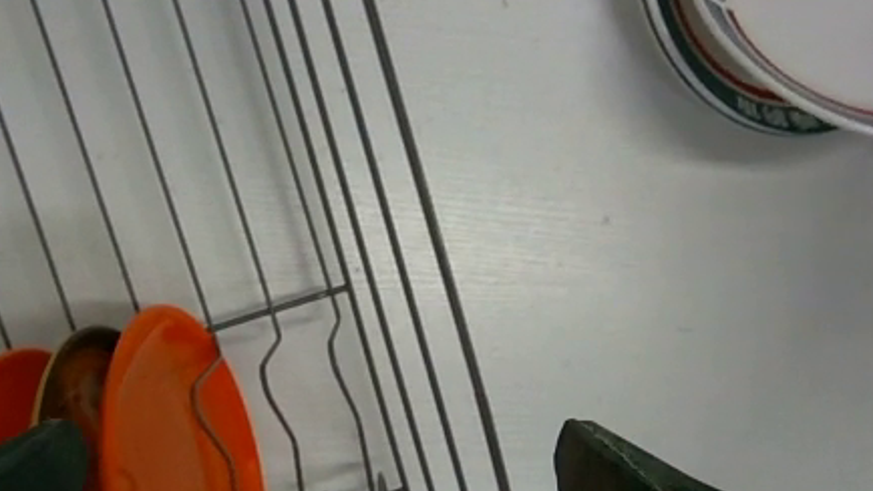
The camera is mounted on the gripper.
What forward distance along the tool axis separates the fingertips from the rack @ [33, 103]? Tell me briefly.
Approx. 24.1 centimetres.
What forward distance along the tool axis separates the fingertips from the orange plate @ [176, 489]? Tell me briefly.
Approx. 6.6 centimetres.
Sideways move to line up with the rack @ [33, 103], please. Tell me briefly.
14.1 centimetres to the left, roughly.
